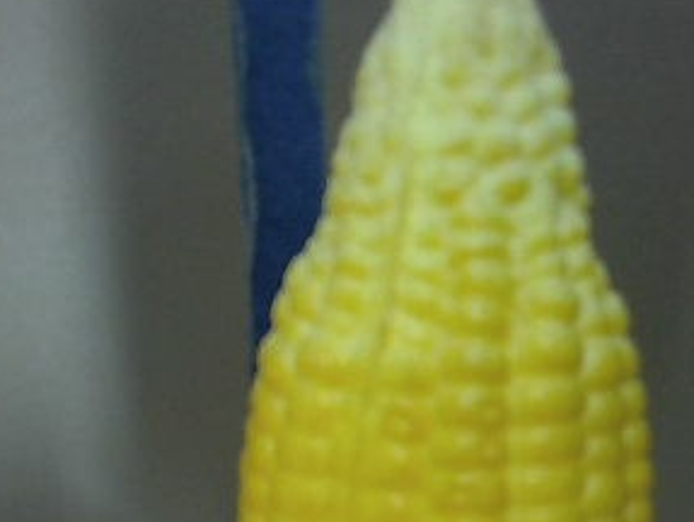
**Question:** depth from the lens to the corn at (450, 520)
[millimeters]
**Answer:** 105 mm

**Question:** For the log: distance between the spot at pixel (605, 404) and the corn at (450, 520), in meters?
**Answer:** 0.019 m

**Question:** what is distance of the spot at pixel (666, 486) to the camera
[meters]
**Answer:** 0.158 m

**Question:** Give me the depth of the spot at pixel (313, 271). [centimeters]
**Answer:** 11.3 cm

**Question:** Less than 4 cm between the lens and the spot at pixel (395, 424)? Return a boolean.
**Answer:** False

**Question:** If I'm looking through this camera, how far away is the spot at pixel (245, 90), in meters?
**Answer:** 0.143 m

